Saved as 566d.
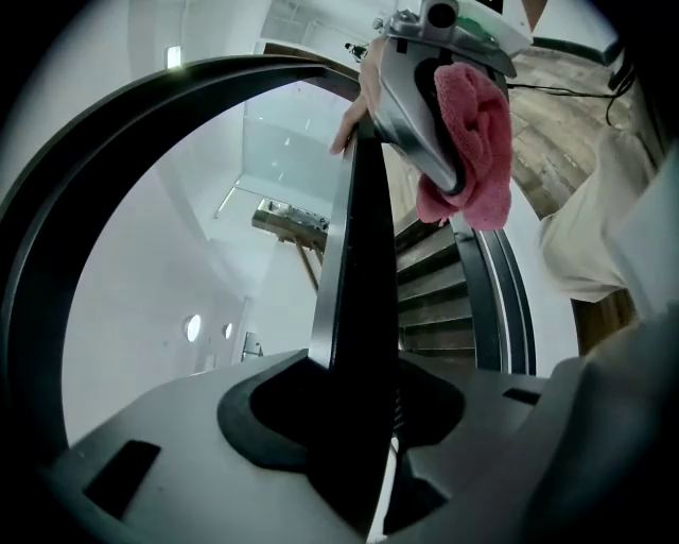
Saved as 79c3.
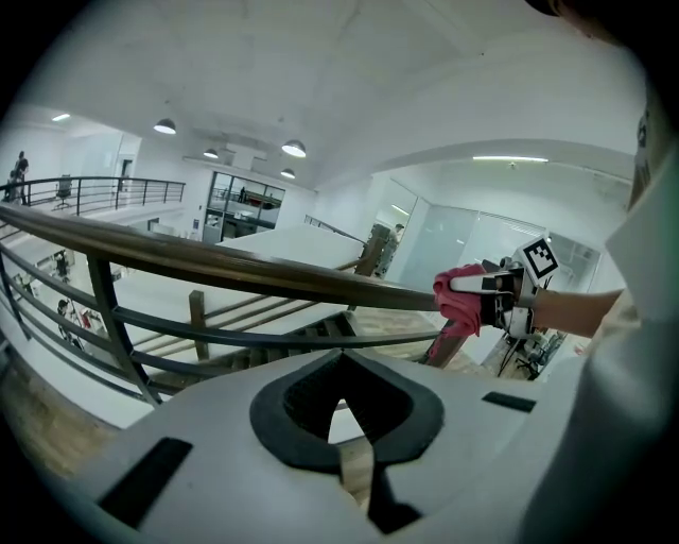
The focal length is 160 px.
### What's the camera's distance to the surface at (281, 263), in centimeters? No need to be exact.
34 cm

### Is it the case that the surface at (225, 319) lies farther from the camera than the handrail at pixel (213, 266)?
yes

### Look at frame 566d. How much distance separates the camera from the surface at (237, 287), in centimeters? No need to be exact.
504 cm

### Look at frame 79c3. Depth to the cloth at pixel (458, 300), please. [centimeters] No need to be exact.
23 cm

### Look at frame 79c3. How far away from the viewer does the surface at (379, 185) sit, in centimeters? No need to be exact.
288 cm

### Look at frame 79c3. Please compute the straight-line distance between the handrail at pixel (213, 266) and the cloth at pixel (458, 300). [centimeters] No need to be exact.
46 cm

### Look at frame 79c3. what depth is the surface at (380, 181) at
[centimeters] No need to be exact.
286 cm

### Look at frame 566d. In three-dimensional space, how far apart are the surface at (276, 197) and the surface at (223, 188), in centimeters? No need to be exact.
111 cm

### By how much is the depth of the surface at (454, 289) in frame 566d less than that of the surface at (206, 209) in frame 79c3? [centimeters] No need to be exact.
465 cm

